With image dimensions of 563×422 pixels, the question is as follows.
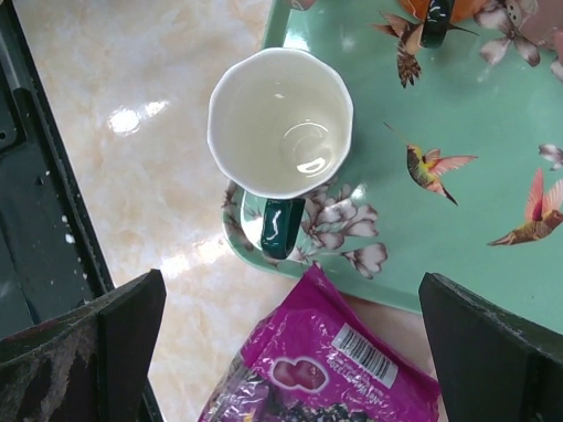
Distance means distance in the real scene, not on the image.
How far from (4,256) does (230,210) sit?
0.219 meters

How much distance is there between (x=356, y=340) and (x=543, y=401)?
21.9cm

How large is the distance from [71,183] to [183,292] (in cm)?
14.6

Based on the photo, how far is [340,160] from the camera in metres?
0.234

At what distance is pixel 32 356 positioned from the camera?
0.262ft

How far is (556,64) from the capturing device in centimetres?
31.5

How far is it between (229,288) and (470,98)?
0.246m

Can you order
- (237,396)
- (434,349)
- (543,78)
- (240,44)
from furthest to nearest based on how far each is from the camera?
(240,44)
(543,78)
(237,396)
(434,349)

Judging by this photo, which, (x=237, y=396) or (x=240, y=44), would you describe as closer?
(x=237, y=396)

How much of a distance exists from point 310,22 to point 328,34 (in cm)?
1.8

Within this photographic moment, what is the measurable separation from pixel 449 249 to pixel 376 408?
132mm

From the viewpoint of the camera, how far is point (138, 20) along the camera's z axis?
0.386 metres

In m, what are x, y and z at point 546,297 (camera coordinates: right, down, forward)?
(0.201, 0.065, 0.313)

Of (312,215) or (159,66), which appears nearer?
(312,215)

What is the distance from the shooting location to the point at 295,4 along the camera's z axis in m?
0.281

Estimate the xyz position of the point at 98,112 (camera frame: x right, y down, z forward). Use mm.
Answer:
(-161, -87, 392)

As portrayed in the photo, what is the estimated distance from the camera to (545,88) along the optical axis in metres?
0.316

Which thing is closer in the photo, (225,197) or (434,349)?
(434,349)

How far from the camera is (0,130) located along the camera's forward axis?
1.310ft

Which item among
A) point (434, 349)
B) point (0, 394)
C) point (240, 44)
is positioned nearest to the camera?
point (0, 394)

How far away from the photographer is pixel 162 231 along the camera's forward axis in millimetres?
378

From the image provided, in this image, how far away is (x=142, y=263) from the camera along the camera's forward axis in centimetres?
38.1

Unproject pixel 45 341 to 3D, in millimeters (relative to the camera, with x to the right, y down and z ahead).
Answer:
(-47, 26, 88)
